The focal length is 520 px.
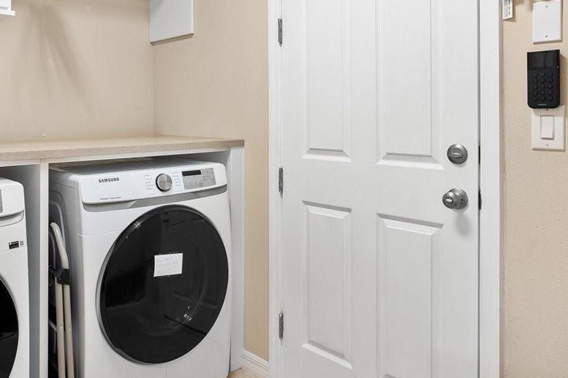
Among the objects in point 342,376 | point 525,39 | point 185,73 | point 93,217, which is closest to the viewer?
point 525,39

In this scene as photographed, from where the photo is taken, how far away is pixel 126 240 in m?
1.83

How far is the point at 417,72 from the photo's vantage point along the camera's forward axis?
1699 millimetres

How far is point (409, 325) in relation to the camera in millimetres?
1840

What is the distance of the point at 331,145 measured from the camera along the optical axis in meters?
1.98

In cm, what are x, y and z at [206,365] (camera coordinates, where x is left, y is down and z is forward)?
(32, 69, 220)

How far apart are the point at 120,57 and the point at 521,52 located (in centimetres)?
195

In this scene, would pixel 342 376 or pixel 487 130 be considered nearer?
pixel 487 130

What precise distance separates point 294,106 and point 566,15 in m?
0.98

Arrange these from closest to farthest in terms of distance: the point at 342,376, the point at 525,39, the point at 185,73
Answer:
the point at 525,39, the point at 342,376, the point at 185,73

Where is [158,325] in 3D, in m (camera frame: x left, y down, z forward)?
(0.47, 0.50, 1.98)

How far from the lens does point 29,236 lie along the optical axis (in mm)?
1743

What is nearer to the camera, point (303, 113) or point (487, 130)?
point (487, 130)

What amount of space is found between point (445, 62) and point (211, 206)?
3.36 feet

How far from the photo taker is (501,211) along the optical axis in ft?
5.20

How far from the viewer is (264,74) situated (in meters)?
2.16

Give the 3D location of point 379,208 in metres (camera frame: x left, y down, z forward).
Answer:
(-0.32, 0.05, 1.86)

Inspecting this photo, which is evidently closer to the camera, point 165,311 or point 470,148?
point 470,148

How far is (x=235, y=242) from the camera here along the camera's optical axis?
236 centimetres

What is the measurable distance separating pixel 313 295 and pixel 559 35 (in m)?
1.24

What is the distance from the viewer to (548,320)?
154 centimetres

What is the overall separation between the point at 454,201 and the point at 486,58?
433mm

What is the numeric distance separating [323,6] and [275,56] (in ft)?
0.97
